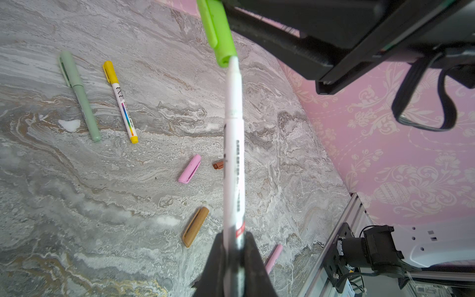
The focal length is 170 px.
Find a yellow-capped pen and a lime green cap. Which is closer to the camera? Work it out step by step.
Yellow-capped pen: at (107, 67), depth ≈ 27.4 cm
Lime green cap: at (213, 17), depth ≈ 8.4 cm
Comparison: 8.4 < 27.4
Closer: lime green cap
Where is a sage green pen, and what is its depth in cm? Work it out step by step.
Location: (65, 59)
Opposite edges: (62, 51), (96, 141)
Span in pixels = sqrt((96 - 62)^2 + (141 - 51)^2) = 96 px
Real span ≈ 13.8 cm
Depth = focal length * real span / span in pixels = 170 * 13.8 / 96 = 24.4 cm
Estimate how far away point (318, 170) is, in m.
0.579
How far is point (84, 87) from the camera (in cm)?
25.1
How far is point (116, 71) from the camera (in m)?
0.291
